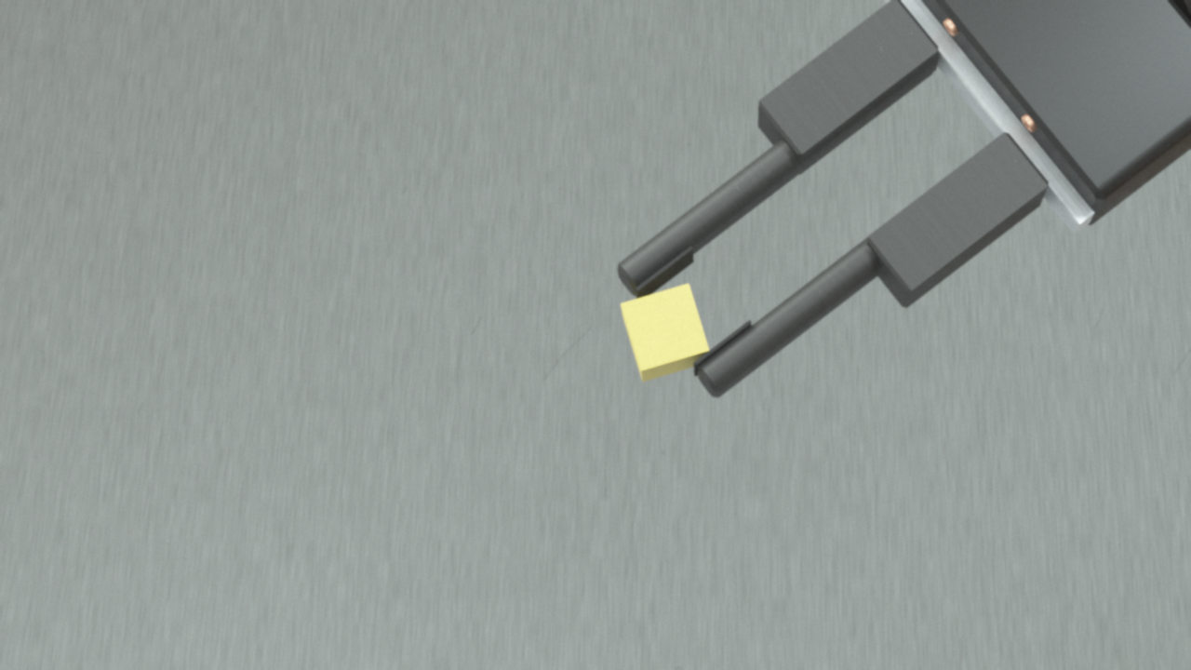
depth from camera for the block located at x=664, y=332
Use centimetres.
96 centimetres

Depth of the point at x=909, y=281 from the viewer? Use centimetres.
96 centimetres

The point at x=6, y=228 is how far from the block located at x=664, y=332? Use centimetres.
133 centimetres

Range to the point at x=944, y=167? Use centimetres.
222 centimetres

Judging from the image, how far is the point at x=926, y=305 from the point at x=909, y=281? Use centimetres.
120 centimetres

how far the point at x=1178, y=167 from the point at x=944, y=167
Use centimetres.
14 centimetres

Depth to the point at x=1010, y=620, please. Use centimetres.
203 centimetres

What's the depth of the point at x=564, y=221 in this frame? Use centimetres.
221 centimetres

